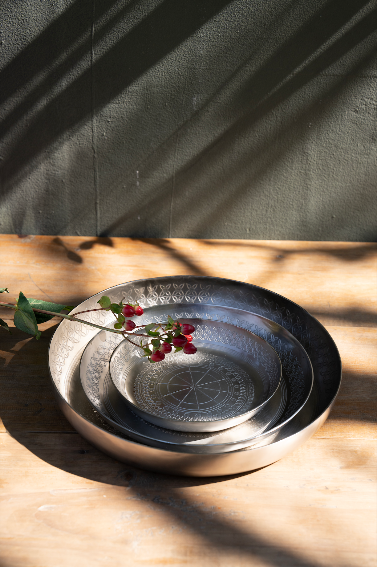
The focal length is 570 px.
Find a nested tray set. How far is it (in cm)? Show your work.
Pixel: (205, 387)
Edge pixels: (51, 378), (339, 376)
Size in the image = √((339 - 51)² + (378 - 376)²) = 288 px
True size ≈ 27.7 cm
Distance from the camera = focal length × true size / size in the image = 570 × 27.7 / 288 = 54.8 cm
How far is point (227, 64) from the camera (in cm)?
78.0
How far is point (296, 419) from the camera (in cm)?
51.4
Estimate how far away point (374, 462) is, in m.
0.494
